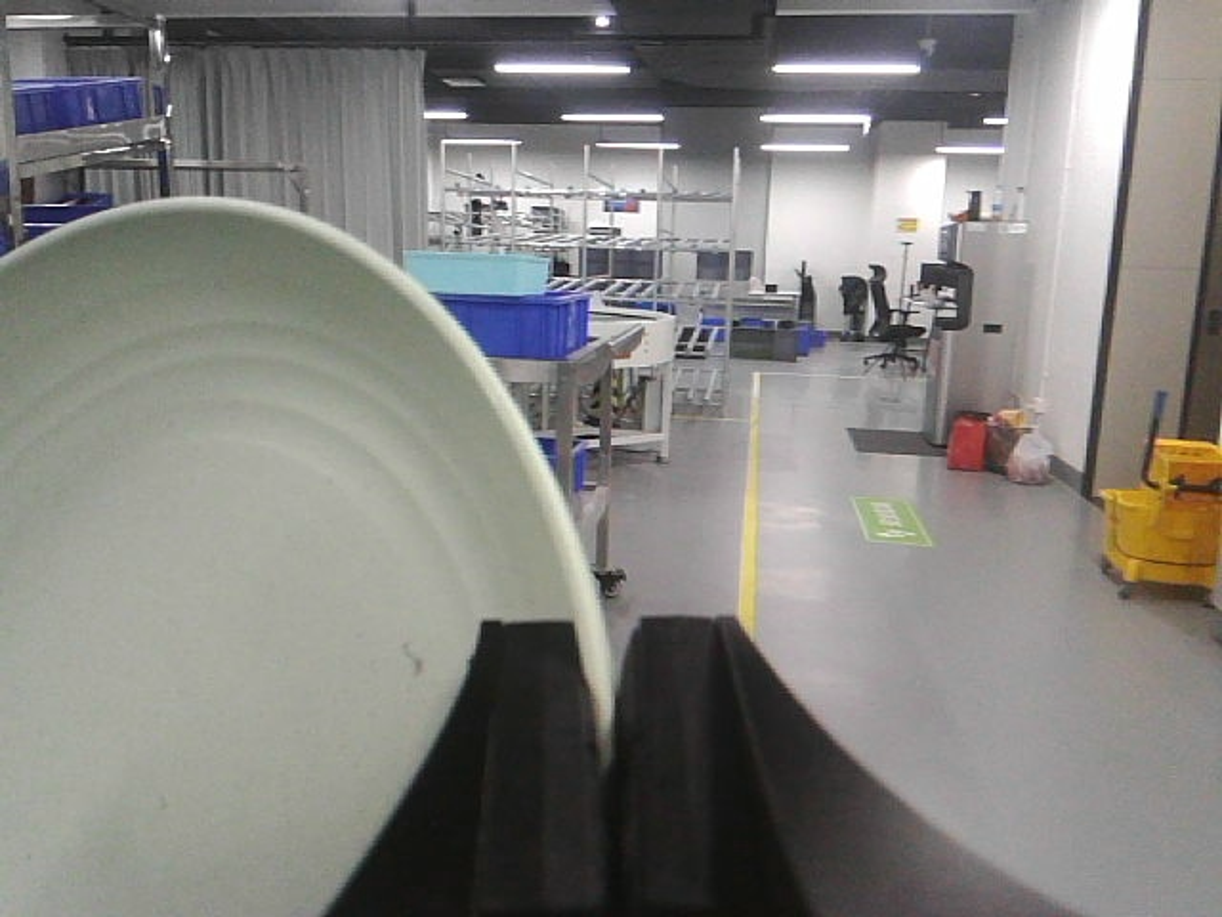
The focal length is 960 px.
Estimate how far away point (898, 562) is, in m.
3.160
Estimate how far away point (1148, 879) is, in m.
1.650
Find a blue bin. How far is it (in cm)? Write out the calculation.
Location: (545, 325)
Edges: (513, 297), (513, 356)
Size in pixels = 356 - 297 = 59 px
Real size ~ 13.3 cm
Depth = focal length * real size / size in pixels = 960 * 13.3 / 59 = 216.4 cm
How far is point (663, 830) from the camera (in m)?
0.083
